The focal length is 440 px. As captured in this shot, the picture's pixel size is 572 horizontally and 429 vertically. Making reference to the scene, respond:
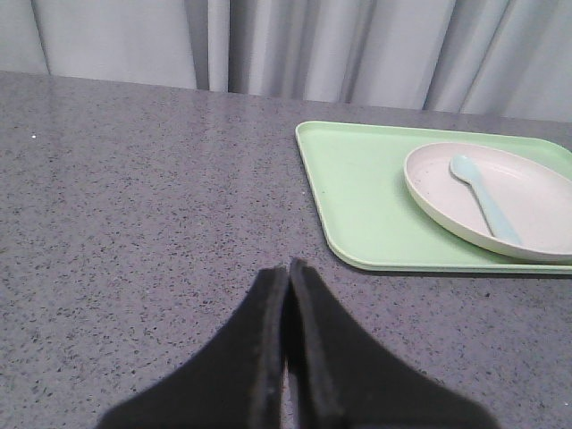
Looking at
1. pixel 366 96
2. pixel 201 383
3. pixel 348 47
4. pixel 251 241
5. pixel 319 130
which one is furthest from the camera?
pixel 366 96

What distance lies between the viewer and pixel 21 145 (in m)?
0.446

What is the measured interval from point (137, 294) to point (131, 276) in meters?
0.018

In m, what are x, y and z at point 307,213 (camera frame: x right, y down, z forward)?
(0.019, 0.018, 0.416)

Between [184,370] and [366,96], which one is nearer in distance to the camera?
[184,370]

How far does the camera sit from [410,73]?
0.658m

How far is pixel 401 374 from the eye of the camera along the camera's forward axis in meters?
0.069

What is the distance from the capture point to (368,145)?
21.73 inches

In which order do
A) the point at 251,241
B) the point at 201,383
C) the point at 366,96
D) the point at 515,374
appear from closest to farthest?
the point at 201,383 < the point at 515,374 < the point at 251,241 < the point at 366,96

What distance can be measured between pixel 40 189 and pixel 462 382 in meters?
0.370

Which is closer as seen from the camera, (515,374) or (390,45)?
(515,374)

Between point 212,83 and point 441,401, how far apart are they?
616 mm

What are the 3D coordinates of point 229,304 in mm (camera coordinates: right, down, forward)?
(-41, 77, 310)

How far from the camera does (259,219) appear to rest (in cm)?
39.8

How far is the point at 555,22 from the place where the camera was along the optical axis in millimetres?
647

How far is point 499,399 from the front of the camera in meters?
0.278

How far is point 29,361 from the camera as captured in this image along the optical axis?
25.6 centimetres

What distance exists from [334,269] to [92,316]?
0.180 m

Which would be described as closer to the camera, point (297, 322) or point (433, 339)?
point (297, 322)

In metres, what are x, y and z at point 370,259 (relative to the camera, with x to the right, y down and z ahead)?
(0.070, 0.055, 0.368)

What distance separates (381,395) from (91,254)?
31.6 cm

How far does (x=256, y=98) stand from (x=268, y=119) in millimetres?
68

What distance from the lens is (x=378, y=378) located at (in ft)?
0.219
